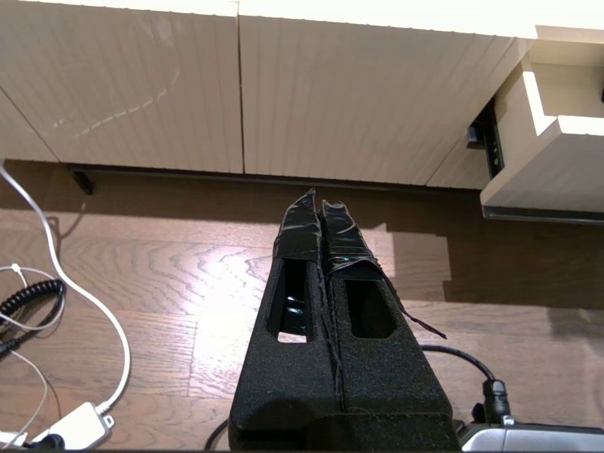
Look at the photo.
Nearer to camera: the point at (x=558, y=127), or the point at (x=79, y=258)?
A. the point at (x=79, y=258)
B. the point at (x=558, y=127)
B

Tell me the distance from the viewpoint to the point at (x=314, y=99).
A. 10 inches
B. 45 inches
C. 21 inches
C

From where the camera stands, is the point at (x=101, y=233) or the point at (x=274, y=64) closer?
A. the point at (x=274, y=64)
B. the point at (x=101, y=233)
A

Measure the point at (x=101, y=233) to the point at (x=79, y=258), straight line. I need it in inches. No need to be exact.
2 inches.

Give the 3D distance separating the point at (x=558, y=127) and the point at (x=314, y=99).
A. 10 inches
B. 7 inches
A

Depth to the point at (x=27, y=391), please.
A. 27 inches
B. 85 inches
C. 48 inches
A

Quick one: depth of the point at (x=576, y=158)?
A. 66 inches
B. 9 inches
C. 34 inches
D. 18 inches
D

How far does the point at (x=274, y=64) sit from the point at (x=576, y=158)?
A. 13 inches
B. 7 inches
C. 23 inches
A

